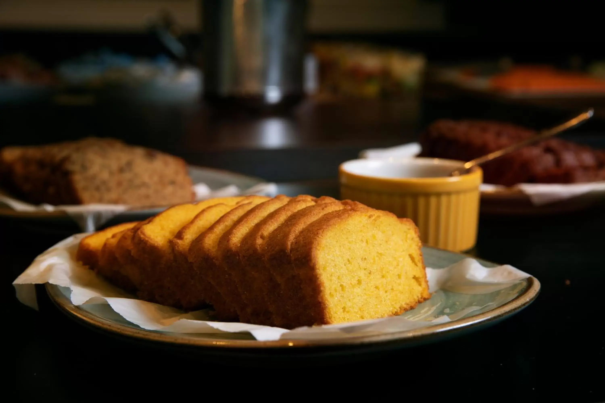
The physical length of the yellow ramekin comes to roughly 9.5 cm.
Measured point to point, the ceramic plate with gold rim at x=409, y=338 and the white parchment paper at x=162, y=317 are 13.5 cm apart.
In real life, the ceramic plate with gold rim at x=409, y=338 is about 22.5 cm long.
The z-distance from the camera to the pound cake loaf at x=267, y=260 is 51.5 cm.
